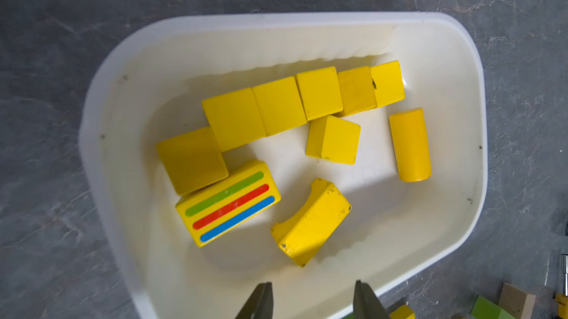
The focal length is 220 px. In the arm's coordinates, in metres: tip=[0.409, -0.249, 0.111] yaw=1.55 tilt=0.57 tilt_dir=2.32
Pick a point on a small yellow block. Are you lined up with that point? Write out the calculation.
Small yellow block: pixel (300, 235)
Spot straight below the gripper: (262, 228)
Gap right in the image: about 0.021 m
Gap up in the image: about 0.000 m
Image right, in the arm's axes = (cos(yaw), sin(yaw)) = (cos(1.55), sin(1.55)) = (0.021, 1.000)
Image up, in the arm's axes = (-sin(yaw), cos(yaw)) = (-1.000, 0.021)
Move = gap right * image right + gap up * image up = 0.021 * (0.021, 1.000) + 0.000 * (-1.000, 0.021) = (0.000, 0.021) m
Goal = tip + move = (0.409, -0.249) + (0.000, 0.021) = (0.409, -0.228) m
Length of the move = sqrt(0.000^2 + 0.021^2) = 0.021 m
Lined up (within 0.02 m)? 0.021 >= 0.02, so no
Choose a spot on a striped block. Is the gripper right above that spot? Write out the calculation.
Striped block: pixel (218, 207)
Spot straight below the gripper: (262, 228)
Gap right in the image: about -0.034 m
Gap up in the image: about 0.025 m
Image right, in the arm's axes = (cos(yaw), sin(yaw)) = (cos(1.55), sin(1.55)) = (0.021, 1.000)
Image up, in the arm's axes = (-sin(yaw), cos(yaw)) = (-1.000, 0.021)
Move = gap right * image right + gap up * image up = -0.034 * (0.021, 1.000) + 0.025 * (-1.000, 0.021) = (-0.026, -0.033) m
Goal = tip + move = (0.409, -0.249) + (-0.026, -0.033) = (0.383, -0.282) m
Length of the move = sqrt((-0.026)^2 + (-0.033)^2) = 0.042 m
Lined up (within 0.02 m)? 0.042 >= 0.02, so no
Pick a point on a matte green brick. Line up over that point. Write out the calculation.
Matte green brick: pixel (488, 313)
Spot straight below the gripper: (262, 228)
Gap right in the image: about 0.295 m
Gap up in the image: about -0.144 m
Image right, in the arm's axes = (cos(yaw), sin(yaw)) = (cos(1.55), sin(1.55)) = (0.021, 1.000)
Image up, in the arm's axes = (-sin(yaw), cos(yaw)) = (-1.000, 0.021)
Move = gap right * image right + gap up * image up = 0.295 * (0.021, 1.000) + (-0.144) * (-1.000, 0.021) = (0.150, 0.292) m
Goal = tip + move = (0.409, -0.249) + (0.150, 0.292) = (0.559, 0.043) m
Length of the move = sqrt(0.150^2 + 0.292^2) = 0.328 m
Lined up before the move (within 0.02 m)? 0.328 >= 0.02, so no
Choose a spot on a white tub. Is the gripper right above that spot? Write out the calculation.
White tub: pixel (187, 59)
Spot straight below the gripper: (262, 228)
Gap right in the image: about -0.046 m
Gap up in the image: about 0.100 m
Image right, in the arm's axes = (cos(yaw), sin(yaw)) = (cos(1.55), sin(1.55)) = (0.021, 1.000)
Image up, in the arm's axes = (-sin(yaw), cos(yaw)) = (-1.000, 0.021)
Move = gap right * image right + gap up * image up = -0.046 * (0.021, 1.000) + 0.100 * (-1.000, 0.021) = (-0.101, -0.044) m
Goal = tip + move = (0.409, -0.249) + (-0.101, -0.044) = (0.308, -0.293) m
Length of the move = sqrt((-0.101)^2 + (-0.044)^2) = 0.110 m
Lined up (within 0.02 m)? 0.110 >= 0.02, so no
